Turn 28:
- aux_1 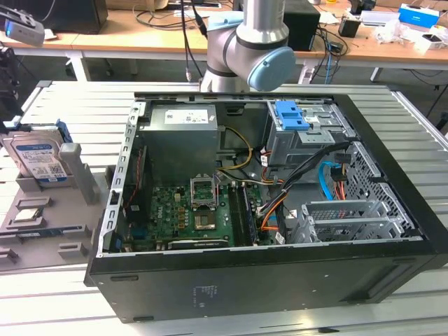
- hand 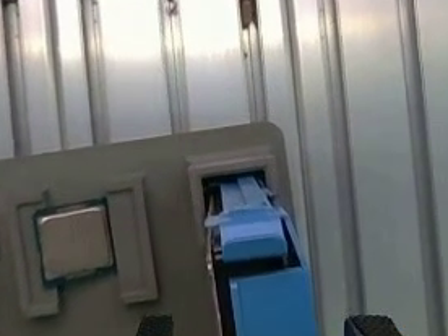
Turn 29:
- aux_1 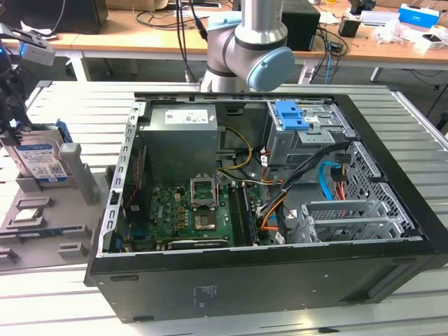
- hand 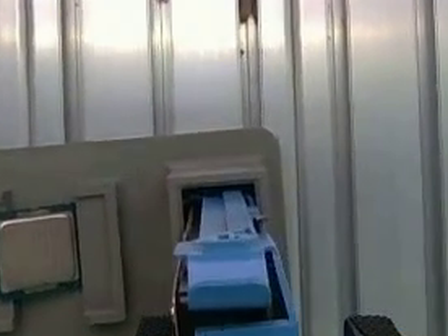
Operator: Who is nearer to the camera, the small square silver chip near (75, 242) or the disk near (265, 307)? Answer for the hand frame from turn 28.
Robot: I'd say the disk.
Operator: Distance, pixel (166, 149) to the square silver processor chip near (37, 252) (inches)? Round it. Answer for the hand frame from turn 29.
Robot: roughly 3 inches
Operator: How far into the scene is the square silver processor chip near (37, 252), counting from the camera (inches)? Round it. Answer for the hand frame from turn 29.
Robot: 11 inches from the camera.
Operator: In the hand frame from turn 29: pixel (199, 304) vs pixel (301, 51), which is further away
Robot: Pixel (301, 51), it's more distant.
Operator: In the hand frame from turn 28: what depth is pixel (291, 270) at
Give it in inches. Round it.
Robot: 7 inches.
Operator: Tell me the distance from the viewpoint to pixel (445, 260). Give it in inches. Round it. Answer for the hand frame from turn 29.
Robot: I'd say 12 inches.
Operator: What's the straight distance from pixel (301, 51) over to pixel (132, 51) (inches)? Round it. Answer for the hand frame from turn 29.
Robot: Best guess: 3 inches.
